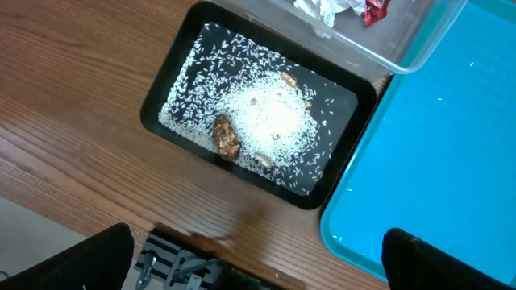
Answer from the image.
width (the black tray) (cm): 19.6
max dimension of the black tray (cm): 28.5
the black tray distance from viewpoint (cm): 37.9
